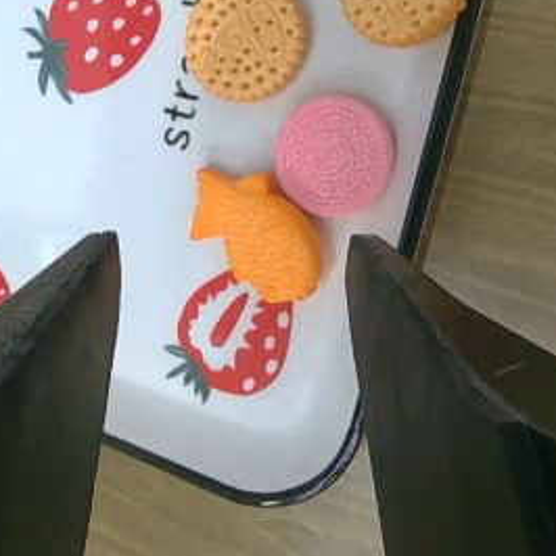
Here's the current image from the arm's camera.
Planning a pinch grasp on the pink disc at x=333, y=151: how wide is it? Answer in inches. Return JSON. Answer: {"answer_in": 1.7}
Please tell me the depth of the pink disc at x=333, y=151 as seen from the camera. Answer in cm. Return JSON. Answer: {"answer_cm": 29.3}
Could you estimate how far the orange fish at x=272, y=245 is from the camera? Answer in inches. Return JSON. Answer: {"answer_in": 11.6}
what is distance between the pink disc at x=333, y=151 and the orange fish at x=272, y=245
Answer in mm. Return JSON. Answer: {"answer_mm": 40}
